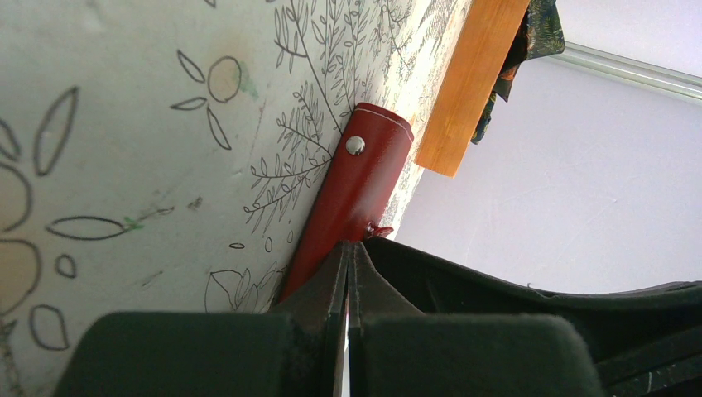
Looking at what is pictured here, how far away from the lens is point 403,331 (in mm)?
33

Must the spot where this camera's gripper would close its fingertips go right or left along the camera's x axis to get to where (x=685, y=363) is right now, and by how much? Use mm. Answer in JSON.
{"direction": "right", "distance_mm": 88}

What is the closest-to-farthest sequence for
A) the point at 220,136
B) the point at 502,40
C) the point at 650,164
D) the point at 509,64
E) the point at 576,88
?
the point at 220,136
the point at 502,40
the point at 509,64
the point at 650,164
the point at 576,88

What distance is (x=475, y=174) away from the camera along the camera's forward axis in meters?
0.66

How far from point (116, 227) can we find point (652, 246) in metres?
0.77

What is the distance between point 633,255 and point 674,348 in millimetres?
635

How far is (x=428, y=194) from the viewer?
0.66 meters

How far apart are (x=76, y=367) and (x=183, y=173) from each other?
3.5 centimetres

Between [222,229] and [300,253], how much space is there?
0.183ft

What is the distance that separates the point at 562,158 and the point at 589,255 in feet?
0.59

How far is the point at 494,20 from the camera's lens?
0.33 meters

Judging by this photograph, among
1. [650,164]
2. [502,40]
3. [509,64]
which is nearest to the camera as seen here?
[502,40]

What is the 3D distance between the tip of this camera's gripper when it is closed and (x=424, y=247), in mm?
511

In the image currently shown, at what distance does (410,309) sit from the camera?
0.08 m

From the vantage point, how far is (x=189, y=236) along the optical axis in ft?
0.22

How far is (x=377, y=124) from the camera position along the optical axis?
0.12 m

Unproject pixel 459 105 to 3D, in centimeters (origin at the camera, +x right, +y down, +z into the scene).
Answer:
(10.9, -10.0, 36.6)

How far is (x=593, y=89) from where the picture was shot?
675mm

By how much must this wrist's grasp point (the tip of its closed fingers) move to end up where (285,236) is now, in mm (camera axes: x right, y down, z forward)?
(-20, -7, -33)

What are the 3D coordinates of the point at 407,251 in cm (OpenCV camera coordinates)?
(2.3, 2.0, 15.0)

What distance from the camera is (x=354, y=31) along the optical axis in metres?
0.10

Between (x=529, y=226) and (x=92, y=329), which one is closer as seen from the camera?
(x=92, y=329)

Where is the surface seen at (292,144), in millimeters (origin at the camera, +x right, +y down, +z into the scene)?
(-16, -15, 94)

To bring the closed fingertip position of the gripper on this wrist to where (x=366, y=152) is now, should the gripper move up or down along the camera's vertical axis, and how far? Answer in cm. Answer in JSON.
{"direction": "up", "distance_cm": 3.6}

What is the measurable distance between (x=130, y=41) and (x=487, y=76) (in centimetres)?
36.3

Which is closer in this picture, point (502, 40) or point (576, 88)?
point (502, 40)

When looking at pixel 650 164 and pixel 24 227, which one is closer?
pixel 24 227
